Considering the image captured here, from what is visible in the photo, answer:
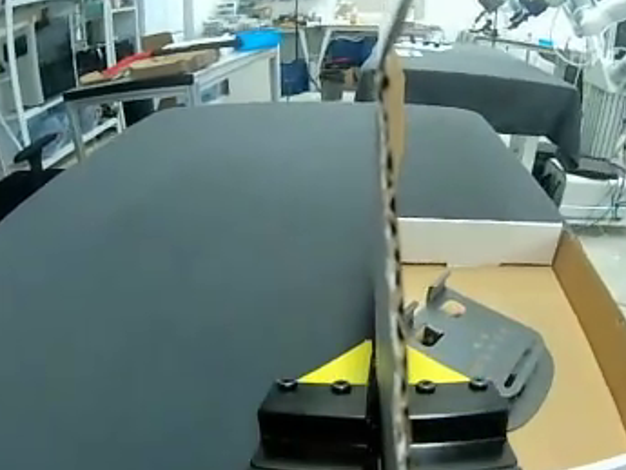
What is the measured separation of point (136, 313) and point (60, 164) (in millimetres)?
3008

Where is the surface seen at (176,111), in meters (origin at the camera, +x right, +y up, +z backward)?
(-0.297, 0.253, -0.749)

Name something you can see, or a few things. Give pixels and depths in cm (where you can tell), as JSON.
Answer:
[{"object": "phone stand", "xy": [481, 351], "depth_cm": 20.4}, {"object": "lid", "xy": [391, 162]}]

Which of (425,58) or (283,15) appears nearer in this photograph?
(425,58)

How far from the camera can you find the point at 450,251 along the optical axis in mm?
286

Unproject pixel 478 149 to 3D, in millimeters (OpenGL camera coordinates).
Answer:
(231, 121, -496)

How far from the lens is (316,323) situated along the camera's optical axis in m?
0.254

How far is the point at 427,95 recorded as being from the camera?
1.063 meters

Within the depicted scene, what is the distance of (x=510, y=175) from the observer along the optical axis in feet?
1.386

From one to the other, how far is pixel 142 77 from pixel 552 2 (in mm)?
1574

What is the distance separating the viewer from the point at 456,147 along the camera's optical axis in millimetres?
503

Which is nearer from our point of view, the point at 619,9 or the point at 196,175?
the point at 196,175

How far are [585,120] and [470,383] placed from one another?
6.836 ft

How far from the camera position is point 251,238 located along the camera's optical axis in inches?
13.58

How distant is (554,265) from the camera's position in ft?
0.875

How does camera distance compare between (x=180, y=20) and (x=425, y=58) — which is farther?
(x=180, y=20)

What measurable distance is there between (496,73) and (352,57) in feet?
10.264

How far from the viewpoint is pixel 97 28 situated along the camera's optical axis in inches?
103.93
